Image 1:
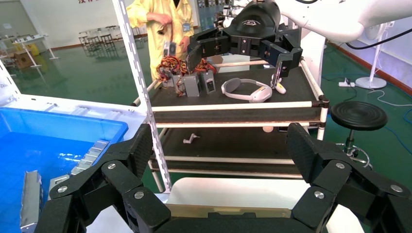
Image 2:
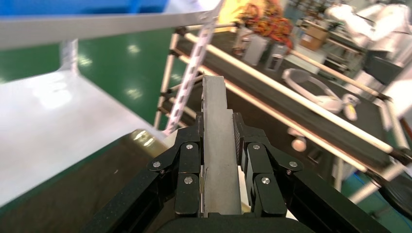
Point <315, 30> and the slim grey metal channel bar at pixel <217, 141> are 409.7 cm apart.
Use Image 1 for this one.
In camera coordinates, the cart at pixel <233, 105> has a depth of 110.1 cm.
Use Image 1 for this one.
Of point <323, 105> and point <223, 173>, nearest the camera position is point <323, 105>.
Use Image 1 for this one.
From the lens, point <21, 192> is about 41.9 cm away.
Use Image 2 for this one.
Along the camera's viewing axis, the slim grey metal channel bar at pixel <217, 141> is 15.1 cm out.
